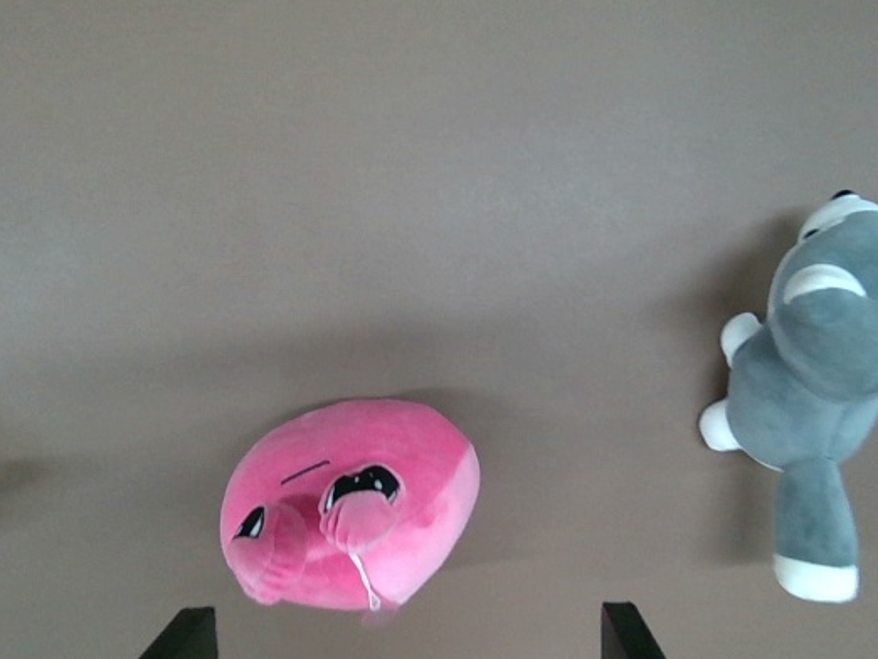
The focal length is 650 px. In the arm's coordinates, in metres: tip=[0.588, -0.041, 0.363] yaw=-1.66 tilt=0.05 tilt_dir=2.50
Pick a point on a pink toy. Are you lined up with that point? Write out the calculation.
Pink toy: at (352, 503)
Where the gripper would land: (446, 380)
Offset right in the picture ≈ -0.047 m
Offset up in the picture ≈ -0.037 m
Picture right, in the arm's axes = (cos(yaw), sin(yaw)) = (cos(-1.66), sin(-1.66)) = (-0.089, -0.996)
Picture up, in the arm's axes = (-sin(yaw), cos(yaw)) = (0.996, -0.089)
Move = offset right × picture right + offset up × picture up = -0.047 × (-0.089, -0.996) + (-0.037) × (0.996, -0.089) = (-0.033, 0.050) m
Target = tip + move = (0.588, -0.041) + (-0.033, 0.050) = (0.555, 0.009) m
Distance to move = √((-0.033)² + 0.050²) = 0.060 m
Lined up (within 0.02 m)? 0.060 ≥ 0.02, so no
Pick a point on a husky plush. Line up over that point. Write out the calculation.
Husky plush: at (845, 385)
Where the gripper would land: (446, 380)
Offset right in the picture ≈ 0.255 m
Offset up in the picture ≈ 0.013 m
Picture right, in the arm's axes = (cos(yaw), sin(yaw)) = (cos(-1.66), sin(-1.66)) = (-0.089, -0.996)
Picture up, in the arm's axes = (-sin(yaw), cos(yaw)) = (0.996, -0.089)
Move = offset right × picture right + offset up × picture up = 0.255 × (-0.089, -0.996) + 0.013 × (0.996, -0.089) = (-0.010, -0.255) m
Target = tip + move = (0.588, -0.041) + (-0.010, -0.255) = (0.578, -0.296) m
Distance to move = √((-0.010)² + (-0.255)²) = 0.255 m
Lined up before moving (within 0.02 m)? 0.255 ≥ 0.02, so no
